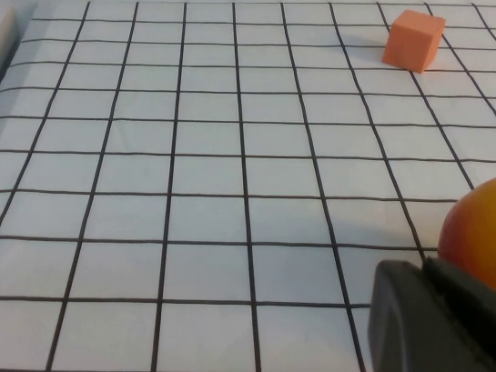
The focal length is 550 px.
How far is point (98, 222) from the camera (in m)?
0.342
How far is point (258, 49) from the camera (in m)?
0.519
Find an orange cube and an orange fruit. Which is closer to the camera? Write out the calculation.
Orange cube: pixel (413, 39), depth ~ 48.0 cm
Orange fruit: pixel (473, 226), depth ~ 25.4 cm
Compare the depths: 25.4 < 48.0
Closer: orange fruit
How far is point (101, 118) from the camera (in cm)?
42.8
